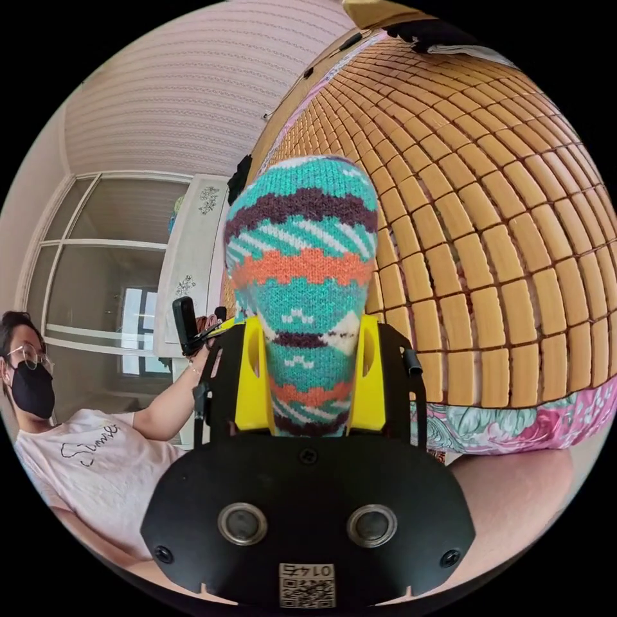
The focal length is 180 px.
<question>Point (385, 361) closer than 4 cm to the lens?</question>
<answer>No.</answer>
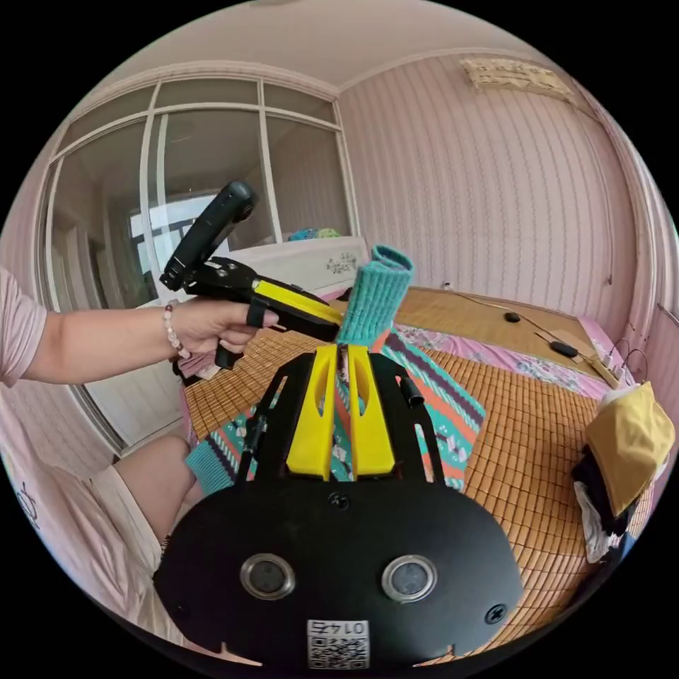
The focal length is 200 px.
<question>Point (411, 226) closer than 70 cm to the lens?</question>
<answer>No.</answer>
